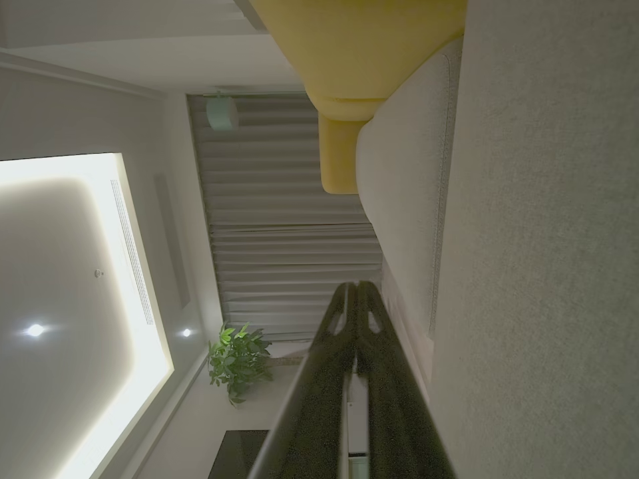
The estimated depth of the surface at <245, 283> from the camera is 4.2 meters.
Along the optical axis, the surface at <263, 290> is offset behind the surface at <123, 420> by 1.3 meters.
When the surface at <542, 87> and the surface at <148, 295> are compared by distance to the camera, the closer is the surface at <542, 87>.
